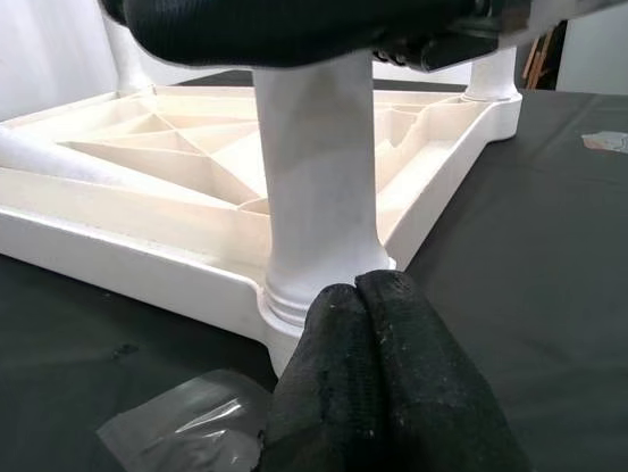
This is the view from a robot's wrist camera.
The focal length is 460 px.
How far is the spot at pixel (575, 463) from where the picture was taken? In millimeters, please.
Around 137 mm.
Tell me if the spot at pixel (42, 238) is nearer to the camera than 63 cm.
Yes
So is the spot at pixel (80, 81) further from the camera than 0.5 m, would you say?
Yes
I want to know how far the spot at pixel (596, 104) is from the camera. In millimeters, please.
Its depth is about 542 mm.
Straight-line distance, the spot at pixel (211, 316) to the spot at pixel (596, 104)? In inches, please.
It comes to 21.6 in.
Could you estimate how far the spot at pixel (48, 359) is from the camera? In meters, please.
0.209 m.
